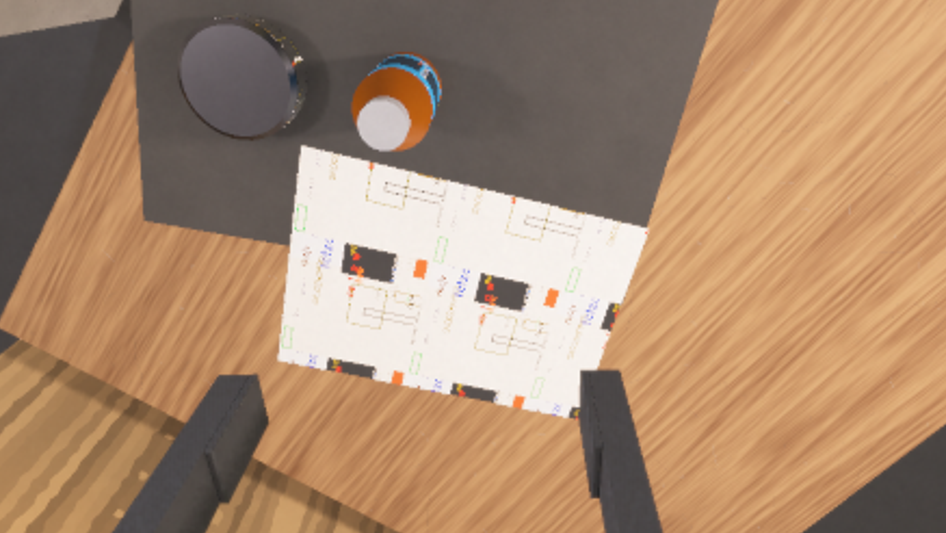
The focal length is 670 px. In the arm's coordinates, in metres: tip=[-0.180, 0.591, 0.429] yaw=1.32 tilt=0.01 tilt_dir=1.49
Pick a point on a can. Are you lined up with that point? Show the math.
Can: pixel (241, 76)
Spot straight below the gripper: (477, 69)
Offset right in the image: about -0.168 m
Offset up in the image: about 0.002 m
Image right, in the arm's axes = (cos(yaw), sin(yaw)) = (cos(1.32), sin(1.32)) = (0.248, 0.969)
Image up, in the arm's axes = (-sin(yaw), cos(yaw)) = (-0.969, 0.248)
Move = offset right * image right + offset up * image up = -0.168 * (0.248, 0.969) + 0.002 * (-0.969, 0.248) = (-0.044, -0.162) m
Goal = tip + move = (-0.180, 0.591) + (-0.044, -0.162) = (-0.224, 0.429) m
Length of the move = sqrt((-0.044)^2 + (-0.162)^2) = 0.168 m
Lined up (within 0.02 m)? 0.168 >= 0.02, so no
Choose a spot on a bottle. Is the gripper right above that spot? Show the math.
Bottle: pixel (397, 102)
Spot straight below the gripper: (477, 69)
Offset right in the image: about -0.045 m
Offset up in the image: about -0.001 m
Image right, in the arm's axes = (cos(yaw), sin(yaw)) = (cos(1.32), sin(1.32)) = (0.248, 0.969)
Image up, in the arm's axes = (-sin(yaw), cos(yaw)) = (-0.969, 0.248)
Move = offset right * image right + offset up * image up = -0.045 * (0.248, 0.969) + (-0.001) * (-0.969, 0.248) = (-0.010, -0.044) m
Goal = tip + move = (-0.180, 0.591) + (-0.010, -0.044) = (-0.190, 0.547) m
Length of the move = sqrt((-0.010)^2 + (-0.044)^2) = 0.045 m
Lined up (within 0.02 m)? 0.045 >= 0.02, so no
